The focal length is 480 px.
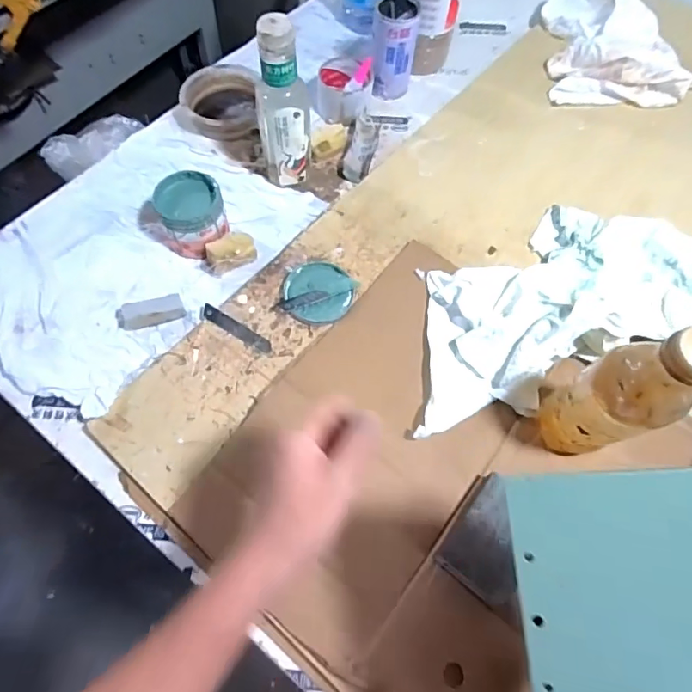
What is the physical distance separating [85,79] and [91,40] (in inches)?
4.16

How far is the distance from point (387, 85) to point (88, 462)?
0.67 metres

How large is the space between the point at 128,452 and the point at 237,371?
0.462 ft

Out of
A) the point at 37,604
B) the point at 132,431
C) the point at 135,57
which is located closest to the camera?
the point at 132,431

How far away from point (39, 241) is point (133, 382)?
0.25 metres

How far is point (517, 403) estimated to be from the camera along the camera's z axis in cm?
53.1

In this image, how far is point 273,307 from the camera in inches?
22.50

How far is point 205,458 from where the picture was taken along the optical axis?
1.598 feet

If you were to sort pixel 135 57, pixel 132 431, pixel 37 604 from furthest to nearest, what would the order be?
1. pixel 135 57
2. pixel 37 604
3. pixel 132 431

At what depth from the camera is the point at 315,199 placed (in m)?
0.66

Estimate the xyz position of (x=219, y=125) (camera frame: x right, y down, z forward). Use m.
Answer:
(-0.187, -0.323, 0.707)

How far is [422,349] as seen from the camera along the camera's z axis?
1.785 feet

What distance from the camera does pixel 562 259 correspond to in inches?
24.14

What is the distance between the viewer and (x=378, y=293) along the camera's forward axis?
586mm

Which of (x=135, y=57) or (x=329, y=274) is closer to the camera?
(x=329, y=274)

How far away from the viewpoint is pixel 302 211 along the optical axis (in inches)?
25.60

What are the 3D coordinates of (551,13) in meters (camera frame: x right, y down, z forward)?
(0.334, -0.542, 0.819)

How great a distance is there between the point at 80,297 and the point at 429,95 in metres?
0.60

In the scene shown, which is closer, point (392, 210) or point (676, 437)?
point (676, 437)

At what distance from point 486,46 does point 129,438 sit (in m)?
0.83

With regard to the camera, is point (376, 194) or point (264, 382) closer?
point (264, 382)

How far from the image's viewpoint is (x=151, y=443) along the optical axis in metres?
0.49

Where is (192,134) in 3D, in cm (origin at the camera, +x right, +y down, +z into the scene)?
(-23.0, -31.6, 71.6)
